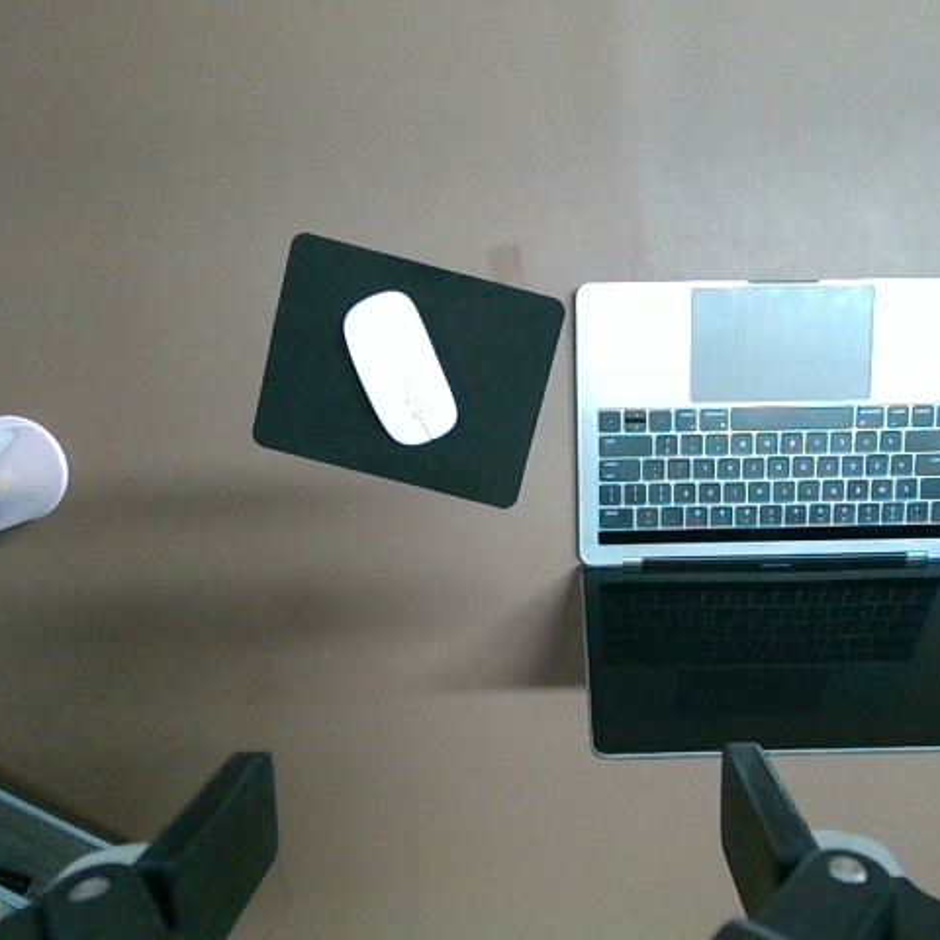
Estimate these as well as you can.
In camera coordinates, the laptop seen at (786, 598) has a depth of 543 mm.
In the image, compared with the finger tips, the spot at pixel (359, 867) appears lower.
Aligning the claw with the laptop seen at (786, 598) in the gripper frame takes 178 mm to the right and 57 mm down.
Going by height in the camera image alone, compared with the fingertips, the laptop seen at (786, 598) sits higher.
